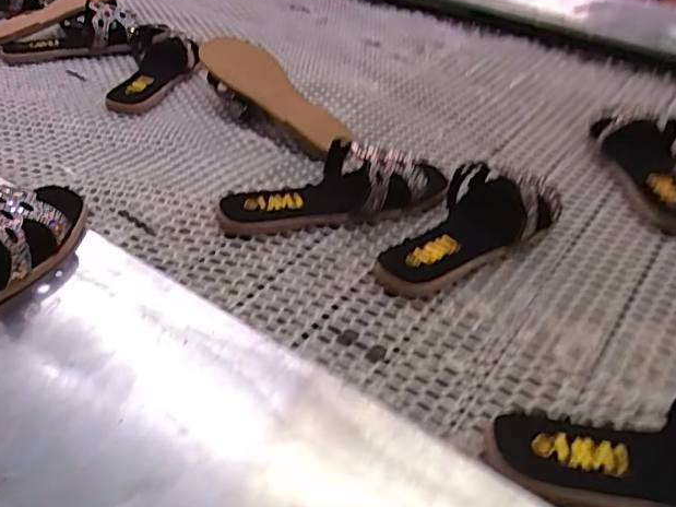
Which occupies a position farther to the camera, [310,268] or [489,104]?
[489,104]

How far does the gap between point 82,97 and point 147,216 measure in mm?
306

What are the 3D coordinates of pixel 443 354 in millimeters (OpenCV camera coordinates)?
(81, 82, 531)

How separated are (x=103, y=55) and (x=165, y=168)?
1.177ft

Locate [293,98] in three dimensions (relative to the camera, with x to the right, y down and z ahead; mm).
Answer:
(-61, -197, 803)

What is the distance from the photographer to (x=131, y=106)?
2.628 ft

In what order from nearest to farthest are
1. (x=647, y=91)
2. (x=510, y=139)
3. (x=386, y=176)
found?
(x=386, y=176), (x=510, y=139), (x=647, y=91)

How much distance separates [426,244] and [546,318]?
0.119 meters

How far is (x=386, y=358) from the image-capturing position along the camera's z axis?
521mm

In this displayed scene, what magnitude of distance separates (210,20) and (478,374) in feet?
2.838

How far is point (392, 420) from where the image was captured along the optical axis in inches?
17.39

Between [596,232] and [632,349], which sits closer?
[632,349]

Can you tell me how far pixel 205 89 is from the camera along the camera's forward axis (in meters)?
0.874

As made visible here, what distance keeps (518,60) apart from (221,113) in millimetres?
486

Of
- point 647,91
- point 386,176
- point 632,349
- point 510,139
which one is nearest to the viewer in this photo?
point 632,349

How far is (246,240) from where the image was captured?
0.613 meters

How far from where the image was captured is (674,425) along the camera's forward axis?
484mm

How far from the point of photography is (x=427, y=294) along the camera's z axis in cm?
57.6

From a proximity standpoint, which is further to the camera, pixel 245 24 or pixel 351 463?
pixel 245 24

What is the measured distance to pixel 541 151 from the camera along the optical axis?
0.843 m

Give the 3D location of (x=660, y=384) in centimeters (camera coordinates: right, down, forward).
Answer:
(24.1, 10.0, 53.2)

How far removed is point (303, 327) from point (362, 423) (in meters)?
0.117

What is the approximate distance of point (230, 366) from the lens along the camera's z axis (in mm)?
469
